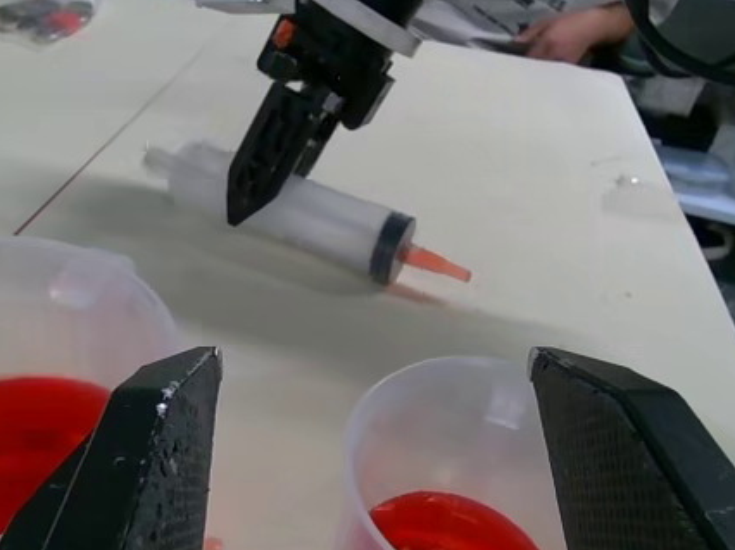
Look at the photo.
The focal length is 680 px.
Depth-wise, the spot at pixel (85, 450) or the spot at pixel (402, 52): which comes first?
The spot at pixel (85, 450).
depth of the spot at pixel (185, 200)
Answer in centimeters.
38.5 cm.
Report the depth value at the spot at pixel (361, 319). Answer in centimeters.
34.4 cm.
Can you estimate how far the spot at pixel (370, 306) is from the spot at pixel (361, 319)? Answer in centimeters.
1.2 cm.
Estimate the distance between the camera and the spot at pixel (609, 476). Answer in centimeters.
7.7 cm.
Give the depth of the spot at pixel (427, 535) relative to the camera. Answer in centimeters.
20.2 cm.
